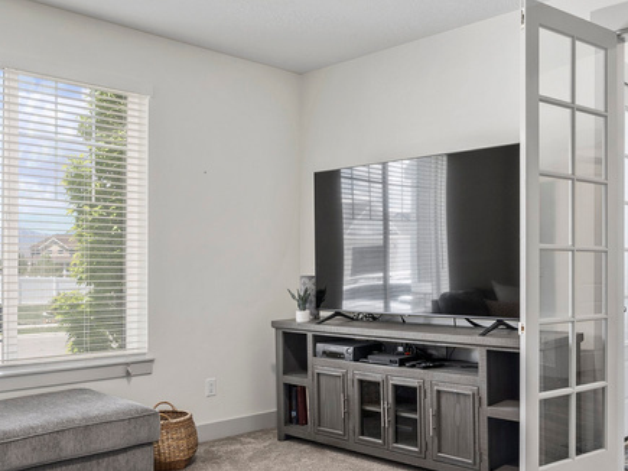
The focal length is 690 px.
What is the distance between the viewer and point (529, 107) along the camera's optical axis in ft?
9.42

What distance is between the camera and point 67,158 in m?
4.21

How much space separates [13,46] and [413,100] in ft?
7.32

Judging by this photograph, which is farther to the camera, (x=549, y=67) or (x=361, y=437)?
(x=361, y=437)

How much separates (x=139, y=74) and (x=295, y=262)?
1.63 metres

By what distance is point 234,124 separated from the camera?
4870 millimetres

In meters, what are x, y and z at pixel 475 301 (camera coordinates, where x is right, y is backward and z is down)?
(0.90, -3.72, 0.36)

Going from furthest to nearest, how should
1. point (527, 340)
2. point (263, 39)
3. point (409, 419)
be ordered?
1. point (263, 39)
2. point (409, 419)
3. point (527, 340)

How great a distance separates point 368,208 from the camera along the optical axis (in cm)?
441

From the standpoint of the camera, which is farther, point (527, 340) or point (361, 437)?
point (361, 437)

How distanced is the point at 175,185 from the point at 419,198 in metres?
1.54

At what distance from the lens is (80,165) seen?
4.25m

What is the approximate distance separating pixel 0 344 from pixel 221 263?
1358mm

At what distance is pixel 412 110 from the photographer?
176 inches

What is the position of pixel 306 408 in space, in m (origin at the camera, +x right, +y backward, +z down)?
(-0.02, -4.43, 1.10)

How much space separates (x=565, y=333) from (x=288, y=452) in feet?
6.48

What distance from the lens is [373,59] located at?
476cm

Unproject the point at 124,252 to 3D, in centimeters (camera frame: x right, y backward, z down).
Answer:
(-108, -438, 11)

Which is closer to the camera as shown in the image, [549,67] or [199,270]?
[549,67]

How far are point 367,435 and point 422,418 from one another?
1.66ft

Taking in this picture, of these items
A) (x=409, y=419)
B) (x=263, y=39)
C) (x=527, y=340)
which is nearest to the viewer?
(x=527, y=340)

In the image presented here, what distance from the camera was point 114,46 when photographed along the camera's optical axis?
4373 mm

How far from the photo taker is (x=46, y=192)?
4125 millimetres
